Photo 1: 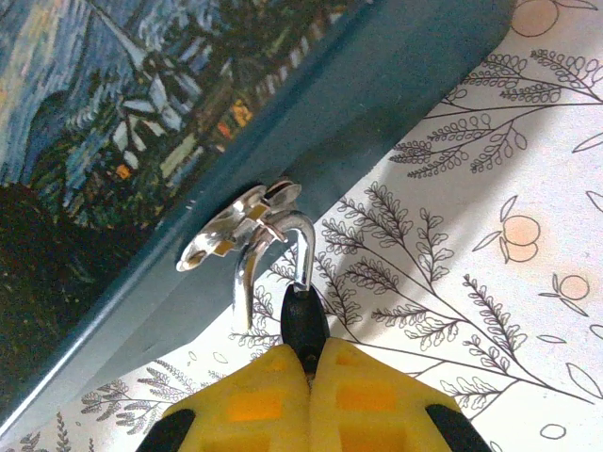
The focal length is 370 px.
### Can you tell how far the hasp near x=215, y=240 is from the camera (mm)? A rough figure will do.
65

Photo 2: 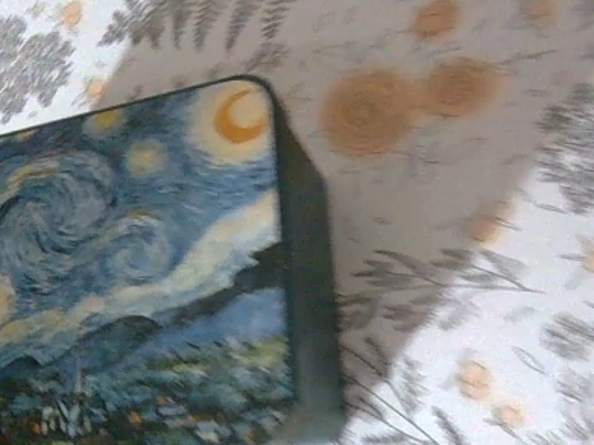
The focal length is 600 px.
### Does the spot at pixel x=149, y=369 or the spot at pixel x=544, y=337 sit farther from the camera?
spot at pixel x=544, y=337

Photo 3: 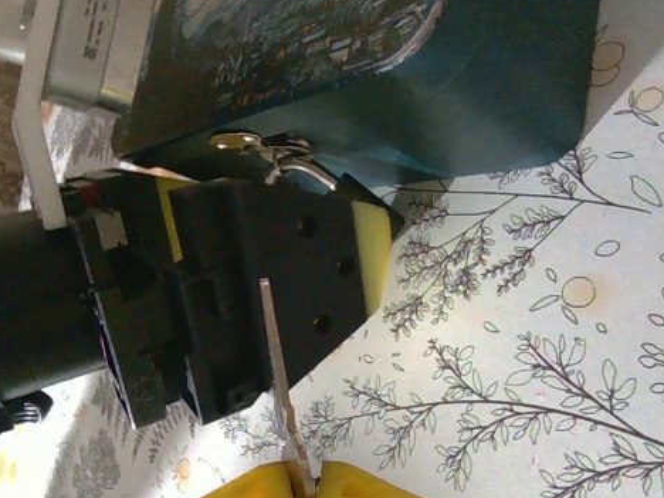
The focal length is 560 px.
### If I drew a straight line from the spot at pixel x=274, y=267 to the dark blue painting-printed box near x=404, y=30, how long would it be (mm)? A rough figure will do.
68

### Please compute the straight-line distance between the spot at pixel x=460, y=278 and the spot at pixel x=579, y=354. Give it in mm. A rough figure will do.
46

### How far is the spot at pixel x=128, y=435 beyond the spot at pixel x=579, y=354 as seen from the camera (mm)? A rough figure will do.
171

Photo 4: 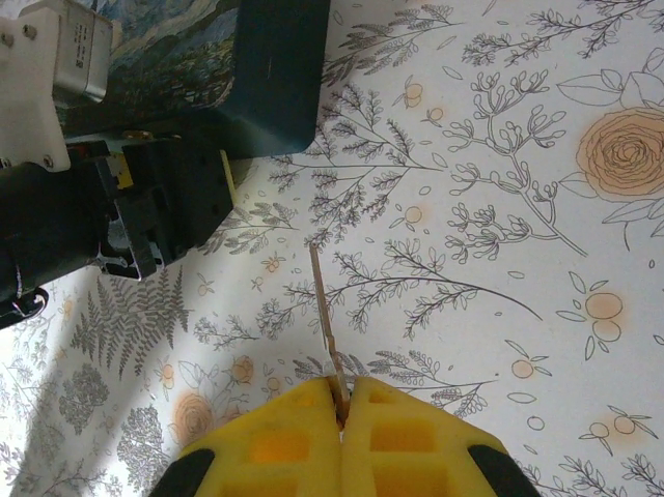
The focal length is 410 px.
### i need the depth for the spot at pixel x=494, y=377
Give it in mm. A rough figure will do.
183

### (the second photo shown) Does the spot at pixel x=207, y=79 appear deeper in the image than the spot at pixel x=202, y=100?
Yes

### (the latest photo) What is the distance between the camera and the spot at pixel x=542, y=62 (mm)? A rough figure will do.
190

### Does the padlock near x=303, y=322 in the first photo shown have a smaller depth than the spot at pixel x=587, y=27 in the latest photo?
Yes

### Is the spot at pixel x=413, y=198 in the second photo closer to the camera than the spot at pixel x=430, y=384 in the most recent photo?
No

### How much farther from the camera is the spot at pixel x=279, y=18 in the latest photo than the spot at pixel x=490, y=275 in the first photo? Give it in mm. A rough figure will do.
101

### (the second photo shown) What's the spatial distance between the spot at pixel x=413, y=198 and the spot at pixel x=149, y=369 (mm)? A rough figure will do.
134

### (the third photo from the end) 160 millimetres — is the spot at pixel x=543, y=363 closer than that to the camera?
No

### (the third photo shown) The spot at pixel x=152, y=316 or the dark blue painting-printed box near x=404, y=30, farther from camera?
spot at pixel x=152, y=316

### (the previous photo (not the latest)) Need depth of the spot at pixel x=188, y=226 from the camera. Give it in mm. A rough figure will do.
142

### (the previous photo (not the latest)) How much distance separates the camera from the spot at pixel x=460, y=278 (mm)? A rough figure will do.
186

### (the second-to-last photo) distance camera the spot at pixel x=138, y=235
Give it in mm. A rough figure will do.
144

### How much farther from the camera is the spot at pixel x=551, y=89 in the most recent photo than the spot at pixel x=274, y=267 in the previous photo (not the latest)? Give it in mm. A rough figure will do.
37

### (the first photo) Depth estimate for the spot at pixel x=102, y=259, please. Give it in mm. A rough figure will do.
63

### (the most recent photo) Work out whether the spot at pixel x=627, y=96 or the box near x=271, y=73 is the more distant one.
box near x=271, y=73

